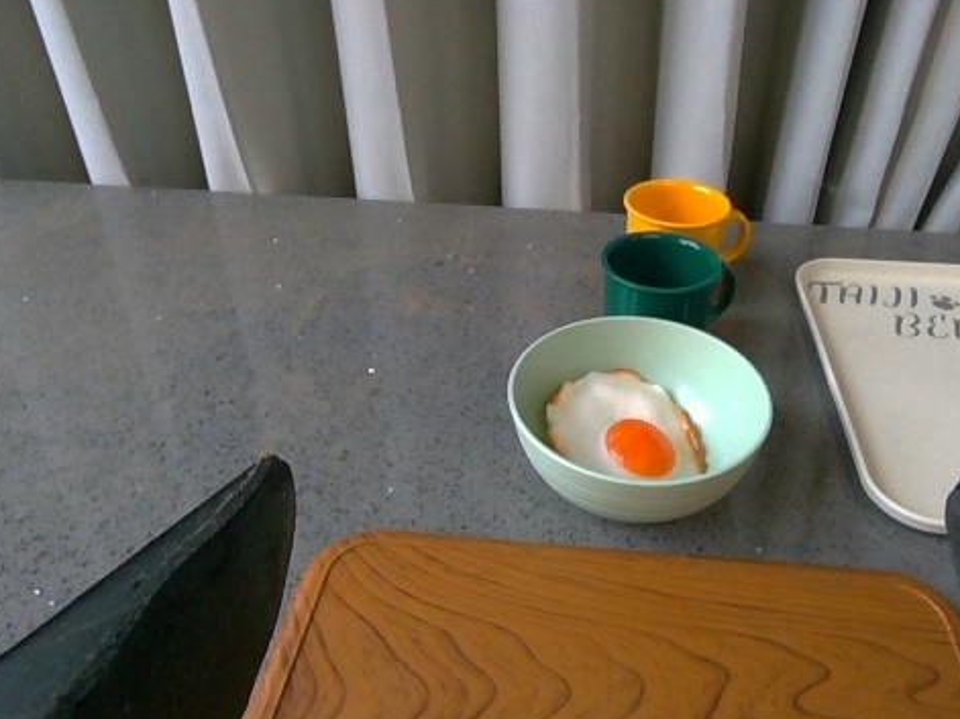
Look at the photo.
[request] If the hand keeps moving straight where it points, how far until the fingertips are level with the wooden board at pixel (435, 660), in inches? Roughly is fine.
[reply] 5 in
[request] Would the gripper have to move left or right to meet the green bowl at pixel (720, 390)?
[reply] right
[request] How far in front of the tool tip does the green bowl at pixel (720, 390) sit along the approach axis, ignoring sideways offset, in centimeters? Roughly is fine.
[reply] 28 cm
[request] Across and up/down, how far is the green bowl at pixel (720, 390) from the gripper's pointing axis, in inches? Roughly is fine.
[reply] 3 in to the right, 7 in down
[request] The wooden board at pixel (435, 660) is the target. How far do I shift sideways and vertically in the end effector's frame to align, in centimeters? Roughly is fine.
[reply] 5 cm to the left, 21 cm down
